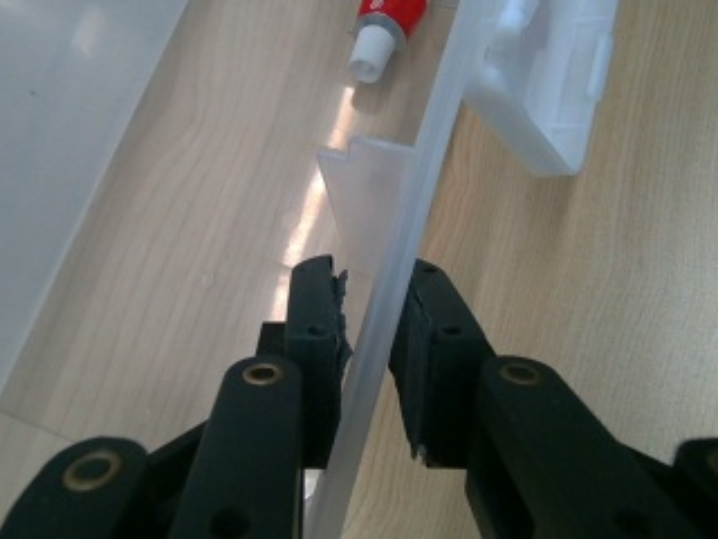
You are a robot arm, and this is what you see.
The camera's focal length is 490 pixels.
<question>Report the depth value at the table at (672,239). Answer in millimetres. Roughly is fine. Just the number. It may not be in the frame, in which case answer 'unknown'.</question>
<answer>181</answer>
